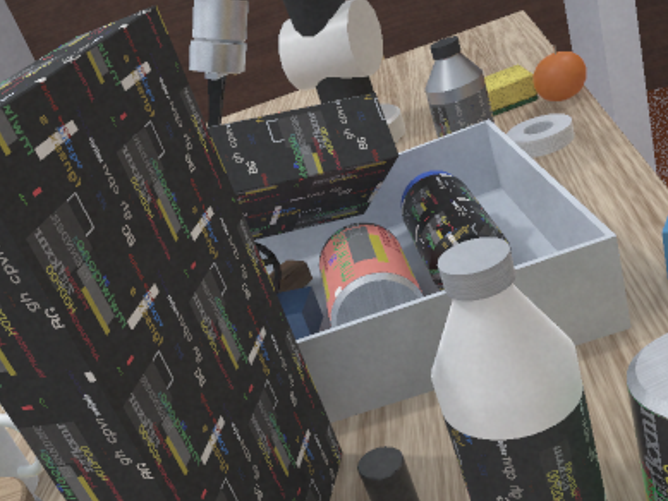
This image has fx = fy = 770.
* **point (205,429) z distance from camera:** 0.37 metres
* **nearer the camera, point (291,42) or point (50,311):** point (50,311)
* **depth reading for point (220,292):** 0.41 metres
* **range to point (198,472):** 0.35 metres
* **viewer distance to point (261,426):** 0.43 metres
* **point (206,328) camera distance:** 0.39 metres
